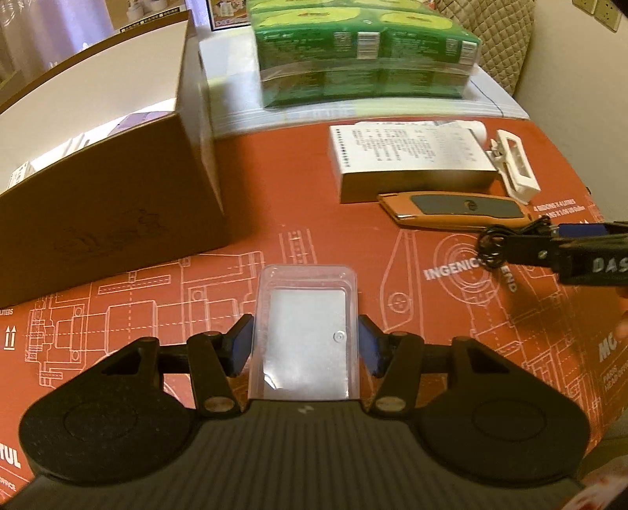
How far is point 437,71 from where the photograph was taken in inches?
10.85

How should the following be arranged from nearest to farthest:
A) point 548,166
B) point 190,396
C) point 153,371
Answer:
point 153,371 < point 190,396 < point 548,166

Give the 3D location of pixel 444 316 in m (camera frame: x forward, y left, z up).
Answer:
(0.185, -0.096, -0.047)

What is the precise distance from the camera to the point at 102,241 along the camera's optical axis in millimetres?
162

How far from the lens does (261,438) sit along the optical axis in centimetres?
5.0

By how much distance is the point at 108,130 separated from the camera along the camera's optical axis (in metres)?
0.295

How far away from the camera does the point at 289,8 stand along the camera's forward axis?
25.6 centimetres

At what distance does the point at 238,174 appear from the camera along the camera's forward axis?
0.252m

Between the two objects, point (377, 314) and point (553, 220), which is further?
point (553, 220)

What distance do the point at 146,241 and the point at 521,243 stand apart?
0.253 m

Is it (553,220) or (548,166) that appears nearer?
(553,220)

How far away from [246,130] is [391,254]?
0.630 ft

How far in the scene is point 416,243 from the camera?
0.702 feet

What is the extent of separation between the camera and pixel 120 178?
0.421 feet

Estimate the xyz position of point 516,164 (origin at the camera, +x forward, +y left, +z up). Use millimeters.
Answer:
(235, -216, 87)

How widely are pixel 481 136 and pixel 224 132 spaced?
0.885 ft

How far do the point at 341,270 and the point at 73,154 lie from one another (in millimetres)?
155
